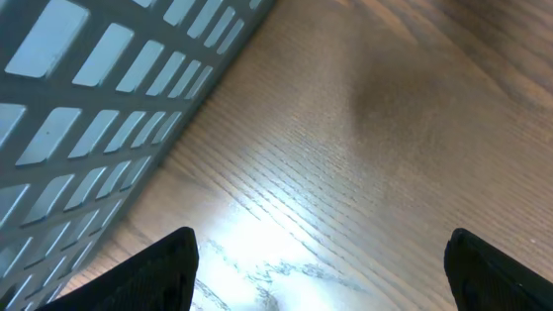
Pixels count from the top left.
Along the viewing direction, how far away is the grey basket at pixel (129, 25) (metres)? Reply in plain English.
The distance between the camera and the grey basket comes out to 0.119 m.

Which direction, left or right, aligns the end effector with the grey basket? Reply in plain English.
Relative to the end effector, the grey basket falls on the left.

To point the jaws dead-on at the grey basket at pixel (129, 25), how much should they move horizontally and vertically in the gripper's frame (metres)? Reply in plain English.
In the gripper frame, pointing the fingers straight at the grey basket at pixel (129, 25) calls for a shift of 0.070 m to the left and 0.056 m up.

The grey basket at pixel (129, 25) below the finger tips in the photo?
No.

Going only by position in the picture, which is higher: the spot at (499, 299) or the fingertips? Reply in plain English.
The fingertips are higher in the picture.

